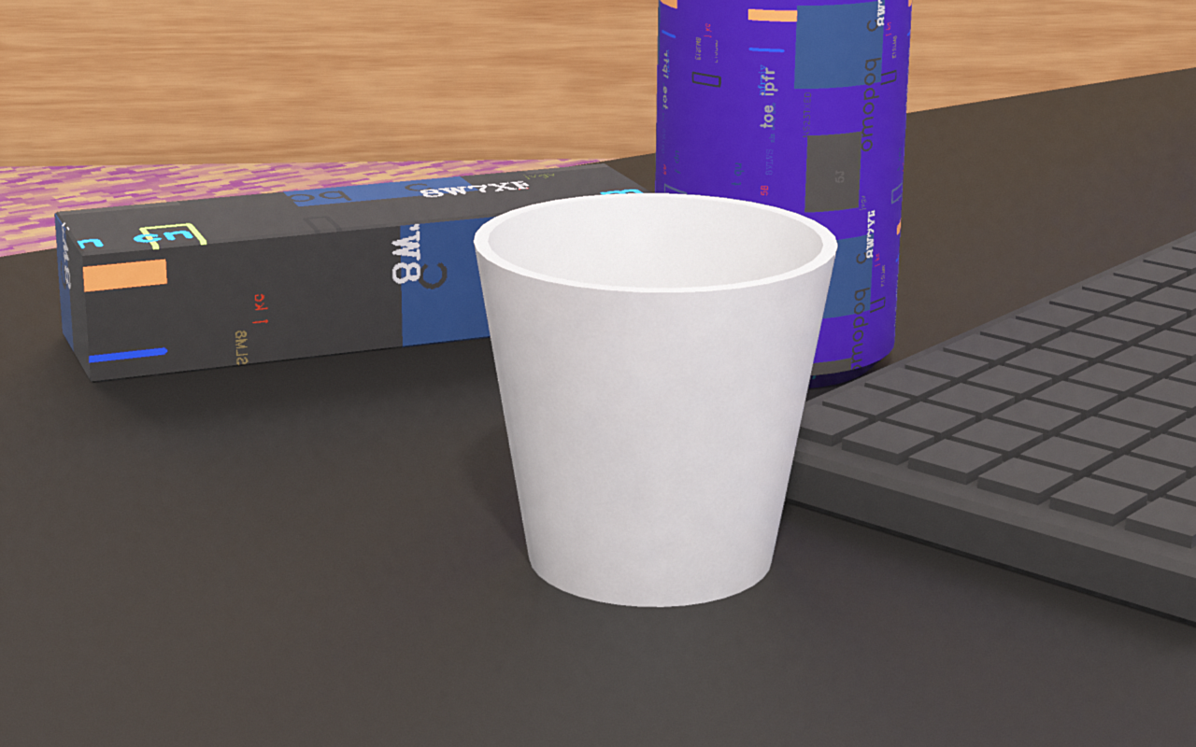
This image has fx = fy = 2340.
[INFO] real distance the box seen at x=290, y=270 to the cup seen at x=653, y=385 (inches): 8.0
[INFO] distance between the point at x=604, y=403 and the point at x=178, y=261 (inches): 7.8
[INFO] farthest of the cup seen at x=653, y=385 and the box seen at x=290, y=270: box
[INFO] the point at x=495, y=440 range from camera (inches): 24.0
